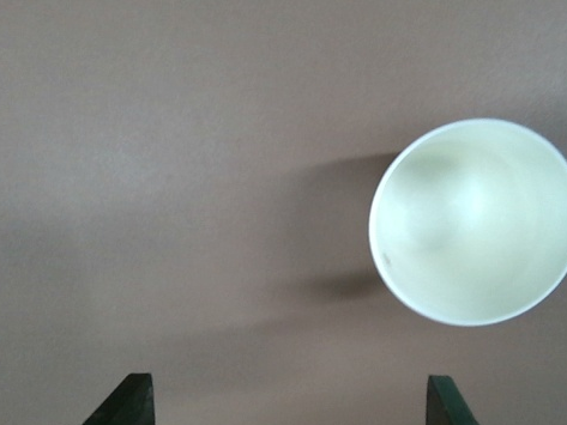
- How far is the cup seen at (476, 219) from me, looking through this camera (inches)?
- 9.4 in
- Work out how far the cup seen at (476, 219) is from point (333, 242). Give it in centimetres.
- 7.7 cm
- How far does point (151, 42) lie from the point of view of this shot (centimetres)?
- 25.0 cm
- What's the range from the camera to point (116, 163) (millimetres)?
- 260 mm
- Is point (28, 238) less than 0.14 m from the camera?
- no
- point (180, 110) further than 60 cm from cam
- no
